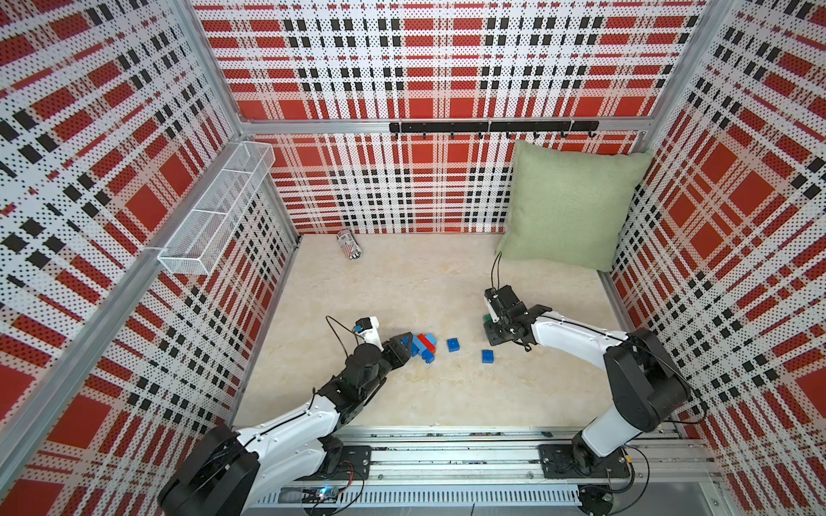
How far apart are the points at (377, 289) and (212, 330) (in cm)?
47.2
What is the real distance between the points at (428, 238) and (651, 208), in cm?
74.5
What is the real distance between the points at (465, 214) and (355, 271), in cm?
47.3
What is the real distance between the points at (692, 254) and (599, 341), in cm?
51.0
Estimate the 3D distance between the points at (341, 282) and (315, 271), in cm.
11.4
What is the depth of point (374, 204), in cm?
118.2
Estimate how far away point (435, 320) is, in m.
1.001
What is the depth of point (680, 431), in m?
0.833
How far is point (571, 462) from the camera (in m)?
0.735
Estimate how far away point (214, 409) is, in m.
0.819
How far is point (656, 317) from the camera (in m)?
0.936
